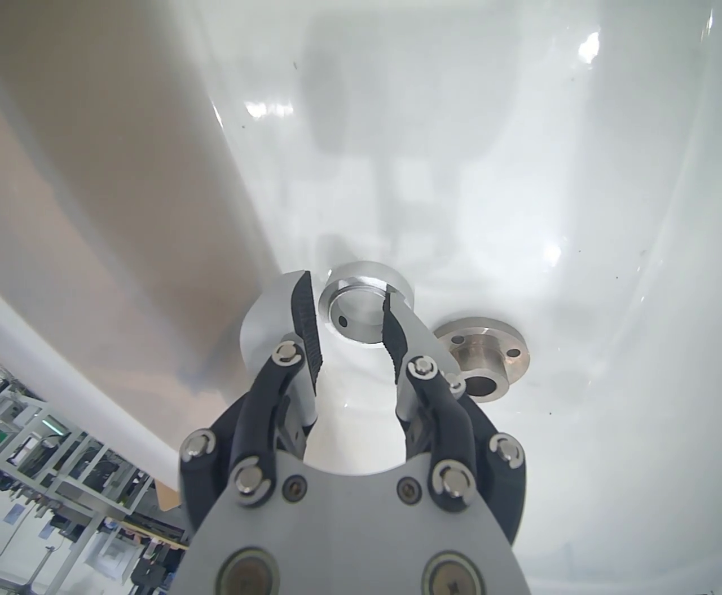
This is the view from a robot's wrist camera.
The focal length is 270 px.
The distance from the camera to the flanged bushing near x=484, y=361 comes out to 130 mm.
Of the two, the table near x=508, y=168 and the surface at x=508, y=360, the farther is the surface at x=508, y=360.
From where the picture was taken, the surface at x=601, y=201 is about 97 mm away.
From the look of it, the surface at x=229, y=163 is 109 mm from the camera.
Seen from the camera, the surface at x=597, y=79 lies at a depth of 76 mm.
